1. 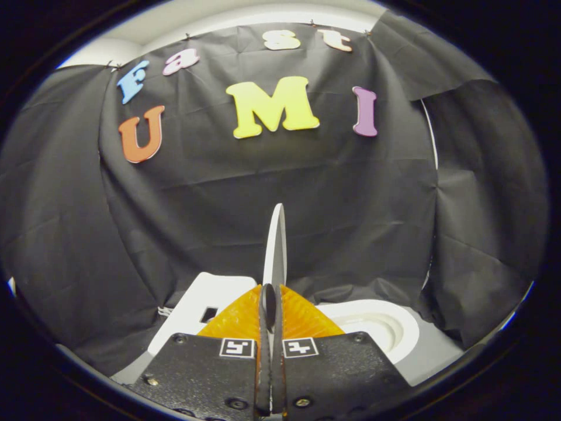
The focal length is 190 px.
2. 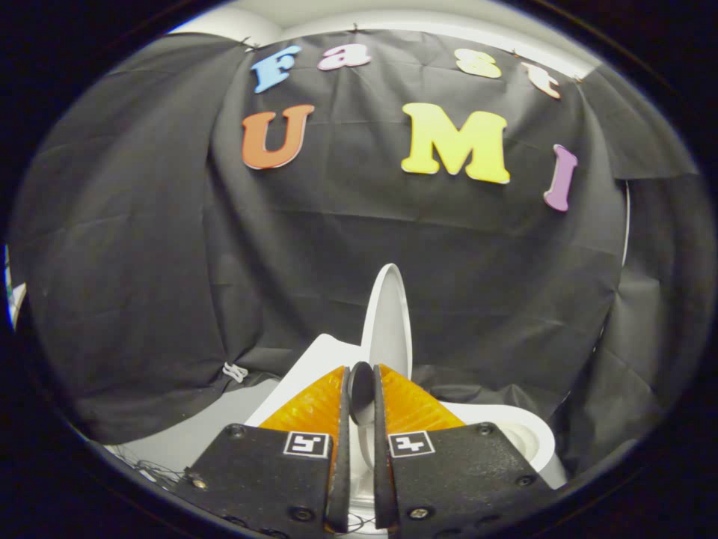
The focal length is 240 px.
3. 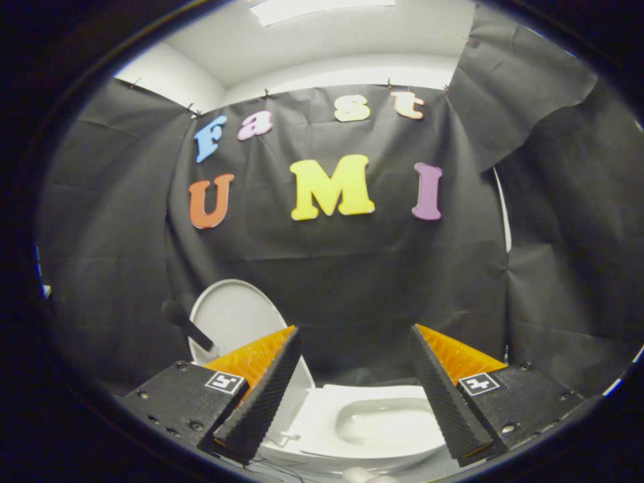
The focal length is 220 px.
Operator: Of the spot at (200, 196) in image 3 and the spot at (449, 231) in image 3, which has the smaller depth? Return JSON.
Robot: {"estimate": "spot at (449, 231) in image 3"}
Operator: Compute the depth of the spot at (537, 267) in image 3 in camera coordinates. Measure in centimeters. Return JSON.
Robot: {"estimate_cm": 52.8}
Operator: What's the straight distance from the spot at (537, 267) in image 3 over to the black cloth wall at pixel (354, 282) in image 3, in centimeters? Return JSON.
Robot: {"estimate_cm": 84.1}
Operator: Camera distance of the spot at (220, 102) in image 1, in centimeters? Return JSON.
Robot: {"estimate_cm": 70.4}
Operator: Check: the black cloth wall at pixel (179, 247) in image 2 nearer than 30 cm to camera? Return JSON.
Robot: {"estimate": false}
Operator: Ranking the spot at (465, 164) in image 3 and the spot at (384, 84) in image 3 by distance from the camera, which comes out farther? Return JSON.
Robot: {"estimate": "spot at (384, 84) in image 3"}
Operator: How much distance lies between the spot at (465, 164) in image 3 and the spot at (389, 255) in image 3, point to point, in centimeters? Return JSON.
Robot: {"estimate_cm": 64.5}
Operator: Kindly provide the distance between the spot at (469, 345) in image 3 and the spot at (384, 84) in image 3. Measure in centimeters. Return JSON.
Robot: {"estimate_cm": 179.6}
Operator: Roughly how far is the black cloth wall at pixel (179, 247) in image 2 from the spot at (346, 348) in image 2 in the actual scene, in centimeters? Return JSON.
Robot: {"estimate_cm": 81.9}
